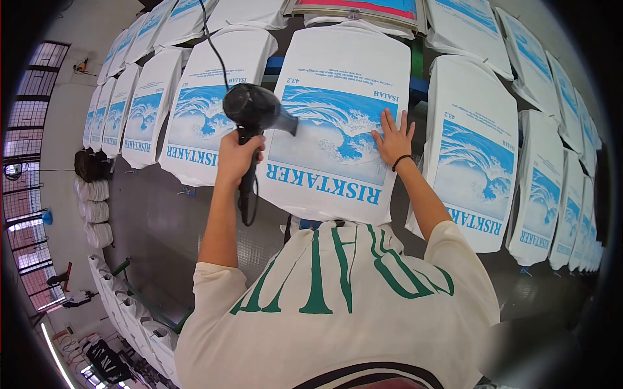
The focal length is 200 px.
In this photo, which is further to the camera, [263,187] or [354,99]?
[263,187]

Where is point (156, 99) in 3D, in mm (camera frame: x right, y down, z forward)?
(-754, -484, 710)

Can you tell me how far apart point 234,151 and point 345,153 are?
0.326 metres

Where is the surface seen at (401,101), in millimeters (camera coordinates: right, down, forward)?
(285, -280, 500)

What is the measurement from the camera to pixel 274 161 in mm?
602

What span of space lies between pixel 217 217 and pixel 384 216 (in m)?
0.444

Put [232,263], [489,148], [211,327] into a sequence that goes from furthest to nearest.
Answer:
1. [489,148]
2. [232,263]
3. [211,327]

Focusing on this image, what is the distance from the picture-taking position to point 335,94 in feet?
1.786

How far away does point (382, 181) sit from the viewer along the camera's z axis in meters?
0.539

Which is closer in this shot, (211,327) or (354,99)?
(211,327)

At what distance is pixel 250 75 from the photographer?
0.592m

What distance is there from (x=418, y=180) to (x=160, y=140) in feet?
3.403

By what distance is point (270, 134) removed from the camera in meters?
0.598

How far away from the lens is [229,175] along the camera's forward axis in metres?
0.337

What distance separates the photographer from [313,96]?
55.6 cm

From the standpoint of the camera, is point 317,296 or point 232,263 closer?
point 317,296

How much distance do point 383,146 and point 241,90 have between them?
37.5cm

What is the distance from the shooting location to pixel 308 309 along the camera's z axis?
0.621 feet

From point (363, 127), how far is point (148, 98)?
1.070 m

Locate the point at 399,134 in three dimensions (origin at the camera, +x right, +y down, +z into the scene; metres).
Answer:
(0.250, -0.162, 0.477)

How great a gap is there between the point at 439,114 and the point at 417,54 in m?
0.358

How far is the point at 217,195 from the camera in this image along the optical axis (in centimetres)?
33.7

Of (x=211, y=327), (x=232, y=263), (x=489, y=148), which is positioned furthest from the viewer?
(x=489, y=148)
